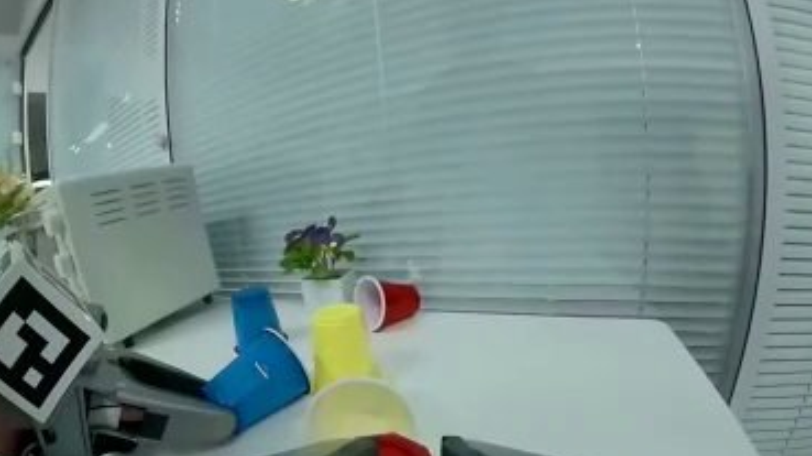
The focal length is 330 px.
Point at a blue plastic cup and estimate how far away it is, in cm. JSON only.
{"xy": [267, 377], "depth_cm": 26.0}
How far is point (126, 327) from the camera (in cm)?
42.1
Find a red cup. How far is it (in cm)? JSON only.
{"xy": [386, 302], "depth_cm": 42.8}
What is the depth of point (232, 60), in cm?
55.3
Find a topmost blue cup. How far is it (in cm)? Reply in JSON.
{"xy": [254, 309], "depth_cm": 39.5}
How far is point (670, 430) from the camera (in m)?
0.20
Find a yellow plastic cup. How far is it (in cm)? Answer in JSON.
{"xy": [335, 329], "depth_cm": 29.0}
